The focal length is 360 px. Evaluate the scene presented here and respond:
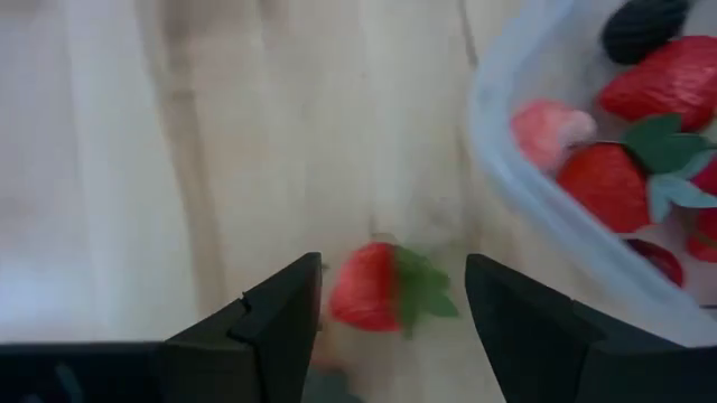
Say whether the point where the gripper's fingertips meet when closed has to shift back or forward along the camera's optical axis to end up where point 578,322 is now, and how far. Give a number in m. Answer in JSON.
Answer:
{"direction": "back", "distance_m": 0.046}

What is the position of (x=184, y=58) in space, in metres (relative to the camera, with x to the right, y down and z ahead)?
(-0.072, -0.059, 0.146)

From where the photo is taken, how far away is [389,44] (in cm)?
13.9

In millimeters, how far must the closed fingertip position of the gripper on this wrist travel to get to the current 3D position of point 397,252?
23

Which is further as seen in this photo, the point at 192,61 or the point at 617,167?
the point at 192,61

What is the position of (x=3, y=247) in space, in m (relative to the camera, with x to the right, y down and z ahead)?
(-0.144, 0.017, 0.144)

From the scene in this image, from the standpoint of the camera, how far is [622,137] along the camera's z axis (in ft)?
0.401

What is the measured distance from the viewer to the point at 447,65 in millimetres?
137

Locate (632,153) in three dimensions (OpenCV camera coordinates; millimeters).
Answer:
(89, -17, 117)

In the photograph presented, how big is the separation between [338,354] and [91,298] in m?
0.099

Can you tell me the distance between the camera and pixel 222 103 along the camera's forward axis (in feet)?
0.468

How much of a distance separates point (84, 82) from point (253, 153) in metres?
0.080

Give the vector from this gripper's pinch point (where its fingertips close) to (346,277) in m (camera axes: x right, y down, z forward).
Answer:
(-0.015, 0.005, 0.011)

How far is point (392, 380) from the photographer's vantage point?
0.129 metres

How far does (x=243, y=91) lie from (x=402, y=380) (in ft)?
0.407

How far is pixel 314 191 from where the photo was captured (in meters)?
0.137

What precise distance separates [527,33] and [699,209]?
0.084 metres

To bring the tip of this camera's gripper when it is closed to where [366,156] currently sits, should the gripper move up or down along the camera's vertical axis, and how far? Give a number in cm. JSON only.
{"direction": "up", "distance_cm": 3.8}

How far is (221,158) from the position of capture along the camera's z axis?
0.141 m

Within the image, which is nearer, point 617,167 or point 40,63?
point 617,167

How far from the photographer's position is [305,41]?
0.142 meters

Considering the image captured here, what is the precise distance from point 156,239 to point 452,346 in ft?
0.388

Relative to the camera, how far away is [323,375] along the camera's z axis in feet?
0.429

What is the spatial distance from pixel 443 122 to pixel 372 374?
9.5 cm
